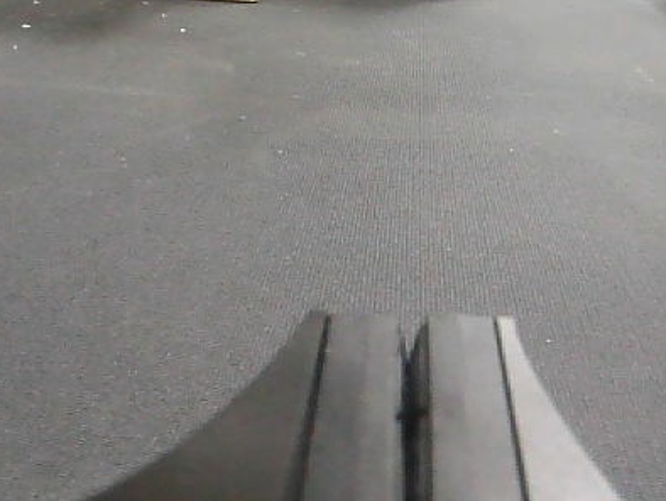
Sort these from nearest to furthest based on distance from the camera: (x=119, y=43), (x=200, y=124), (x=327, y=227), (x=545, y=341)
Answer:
(x=545, y=341), (x=327, y=227), (x=200, y=124), (x=119, y=43)

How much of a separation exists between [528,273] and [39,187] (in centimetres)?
27.9

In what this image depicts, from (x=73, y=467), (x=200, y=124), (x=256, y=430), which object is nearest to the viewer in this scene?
(x=256, y=430)

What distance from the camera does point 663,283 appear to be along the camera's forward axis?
0.421m

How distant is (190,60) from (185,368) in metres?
0.462

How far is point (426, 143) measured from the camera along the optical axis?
0.591 meters

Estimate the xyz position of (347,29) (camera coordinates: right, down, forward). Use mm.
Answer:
(15, -238, 888)

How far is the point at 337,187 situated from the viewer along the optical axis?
1.682ft

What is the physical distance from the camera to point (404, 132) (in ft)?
1.994

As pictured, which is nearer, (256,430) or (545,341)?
(256,430)

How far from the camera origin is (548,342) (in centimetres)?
36.8

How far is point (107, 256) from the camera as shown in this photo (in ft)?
1.386

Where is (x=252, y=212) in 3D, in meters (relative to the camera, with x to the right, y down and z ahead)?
(-0.045, -0.022, 0.474)

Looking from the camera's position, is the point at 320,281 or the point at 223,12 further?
the point at 223,12

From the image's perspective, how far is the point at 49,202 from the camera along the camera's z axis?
474 mm

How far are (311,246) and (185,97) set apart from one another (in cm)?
26.5

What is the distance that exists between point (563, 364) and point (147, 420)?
0.170 m

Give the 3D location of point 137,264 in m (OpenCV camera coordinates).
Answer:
(-0.094, 0.006, 0.415)

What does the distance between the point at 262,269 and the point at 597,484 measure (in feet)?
1.117

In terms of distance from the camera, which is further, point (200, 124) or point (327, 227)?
point (200, 124)

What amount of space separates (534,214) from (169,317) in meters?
0.229

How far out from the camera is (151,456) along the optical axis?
29.7 cm

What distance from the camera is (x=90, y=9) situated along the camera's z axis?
898 mm
